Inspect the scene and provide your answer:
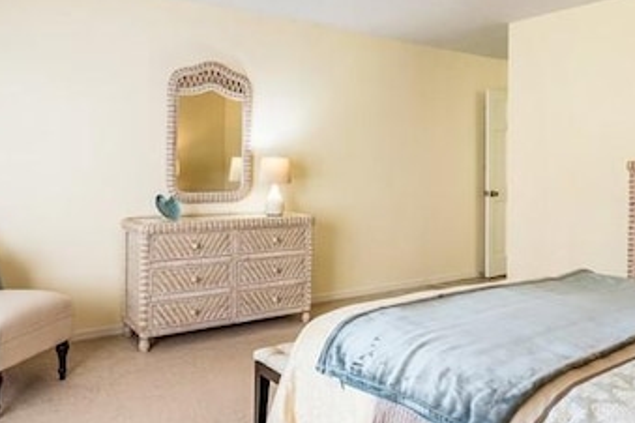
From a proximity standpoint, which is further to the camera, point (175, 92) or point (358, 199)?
point (358, 199)

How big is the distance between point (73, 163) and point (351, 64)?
98.3 inches

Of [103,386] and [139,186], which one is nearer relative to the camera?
[103,386]

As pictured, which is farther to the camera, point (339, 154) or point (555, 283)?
point (339, 154)

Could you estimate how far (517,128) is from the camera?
458 centimetres

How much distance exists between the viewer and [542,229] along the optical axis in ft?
14.6

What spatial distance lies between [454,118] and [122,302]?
3602mm

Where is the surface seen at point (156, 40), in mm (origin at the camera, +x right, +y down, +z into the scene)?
(-1170, -1249, 3962)

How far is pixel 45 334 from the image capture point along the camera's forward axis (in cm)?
298

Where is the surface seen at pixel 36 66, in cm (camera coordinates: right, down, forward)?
(-183, -95, 357)

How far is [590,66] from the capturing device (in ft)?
13.2

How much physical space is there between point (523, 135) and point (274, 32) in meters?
2.20

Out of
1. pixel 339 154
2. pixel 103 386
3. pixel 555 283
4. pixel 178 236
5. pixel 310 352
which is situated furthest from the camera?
pixel 339 154

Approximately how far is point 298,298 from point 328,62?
203cm

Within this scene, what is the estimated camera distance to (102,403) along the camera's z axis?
291cm

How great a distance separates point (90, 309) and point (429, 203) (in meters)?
3.27

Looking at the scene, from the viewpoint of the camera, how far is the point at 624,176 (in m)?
3.90

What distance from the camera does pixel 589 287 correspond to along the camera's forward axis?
239 centimetres

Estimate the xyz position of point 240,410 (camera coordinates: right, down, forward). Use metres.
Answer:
(-0.38, 0.97, 2.86)

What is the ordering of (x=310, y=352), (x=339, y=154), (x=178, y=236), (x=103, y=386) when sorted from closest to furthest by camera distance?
1. (x=310, y=352)
2. (x=103, y=386)
3. (x=178, y=236)
4. (x=339, y=154)

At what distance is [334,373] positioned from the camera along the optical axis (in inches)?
67.1

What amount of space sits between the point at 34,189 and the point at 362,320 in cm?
274

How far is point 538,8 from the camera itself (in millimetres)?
4119
